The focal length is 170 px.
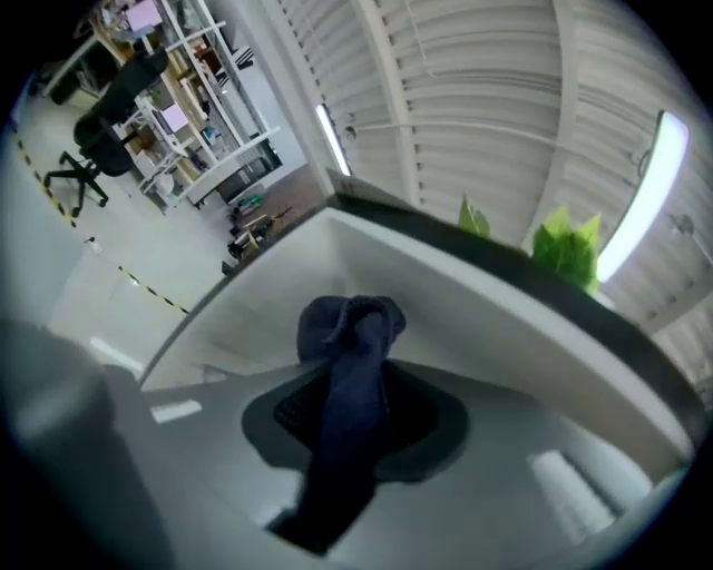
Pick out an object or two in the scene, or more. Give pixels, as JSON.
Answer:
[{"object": "black wheeled office chair", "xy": [113, 100]}]

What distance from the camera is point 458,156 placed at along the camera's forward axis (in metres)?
1.302

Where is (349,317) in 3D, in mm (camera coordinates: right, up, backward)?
(-6, -26, -107)

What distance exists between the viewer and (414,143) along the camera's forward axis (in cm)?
156.3

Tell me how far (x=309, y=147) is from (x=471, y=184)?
2.718 m

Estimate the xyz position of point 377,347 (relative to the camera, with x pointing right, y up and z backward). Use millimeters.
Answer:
(11, -42, -96)

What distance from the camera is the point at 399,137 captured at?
4.973ft

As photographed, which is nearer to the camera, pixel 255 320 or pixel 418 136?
pixel 255 320

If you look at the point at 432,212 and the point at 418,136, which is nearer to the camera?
the point at 418,136

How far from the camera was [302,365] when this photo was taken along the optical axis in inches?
3.58

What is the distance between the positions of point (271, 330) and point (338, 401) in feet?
0.362

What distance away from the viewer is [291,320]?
168mm

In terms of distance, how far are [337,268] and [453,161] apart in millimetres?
1972

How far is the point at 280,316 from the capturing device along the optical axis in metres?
0.157

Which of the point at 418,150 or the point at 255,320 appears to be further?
the point at 418,150

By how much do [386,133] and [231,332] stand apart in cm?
247.5

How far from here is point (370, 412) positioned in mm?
82

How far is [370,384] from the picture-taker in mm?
87
